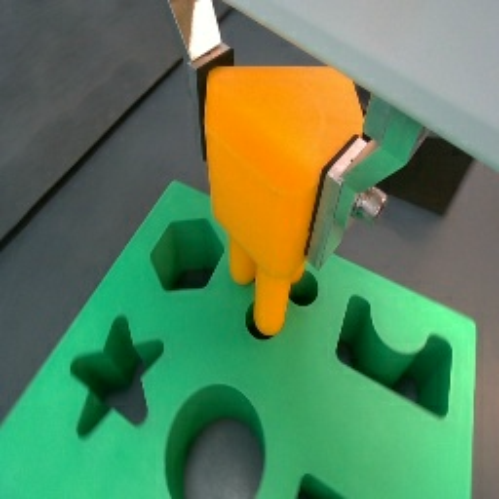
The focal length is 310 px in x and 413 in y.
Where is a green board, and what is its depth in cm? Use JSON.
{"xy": [367, 388], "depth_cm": 16.9}
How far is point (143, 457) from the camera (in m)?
0.157
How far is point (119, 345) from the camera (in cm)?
20.4
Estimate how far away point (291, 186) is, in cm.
11.2
